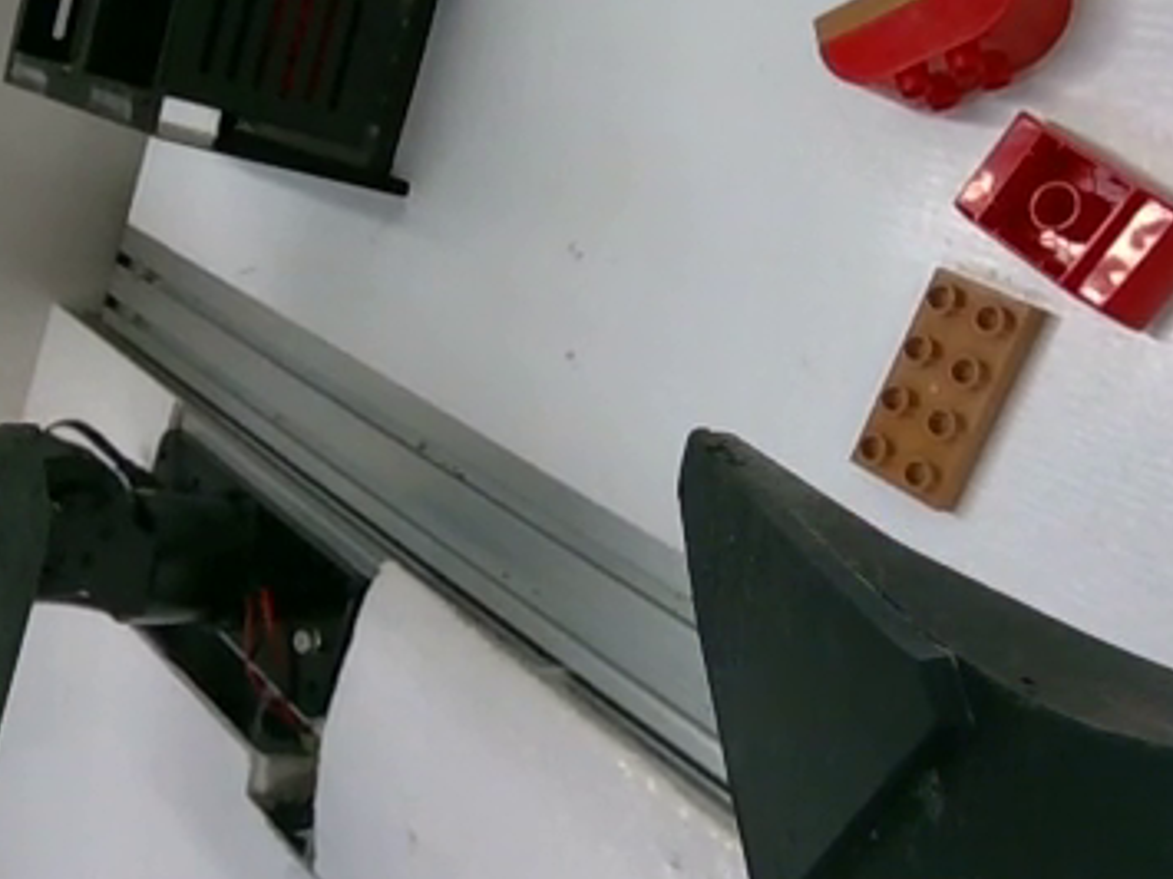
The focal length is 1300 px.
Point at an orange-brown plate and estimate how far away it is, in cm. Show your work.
Location: (953, 384)
Edges: (898, 488), (993, 288)
Size in pixels = √((993 - 898)² + (488 - 288)²) = 221 px
Physical size ≈ 6.2 cm
Depth = focal length × physical size / size in pixels = 1300 × 6.2 / 221 = 36.5 cm
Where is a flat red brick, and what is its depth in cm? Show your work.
Location: (1082, 219)
Edges: (1048, 280), (1125, 165)
Size in pixels = √((1125 - 1048)² + (280 - 165)²) = 138 px
Physical size ≈ 3.5 cm
Depth = focal length × physical size / size in pixels = 1300 × 3.5 / 138 = 33.0 cm
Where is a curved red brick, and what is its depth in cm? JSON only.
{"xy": [943, 28], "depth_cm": 35.7}
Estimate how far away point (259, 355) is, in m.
0.680
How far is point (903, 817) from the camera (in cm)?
8.2
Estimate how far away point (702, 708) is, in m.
0.433
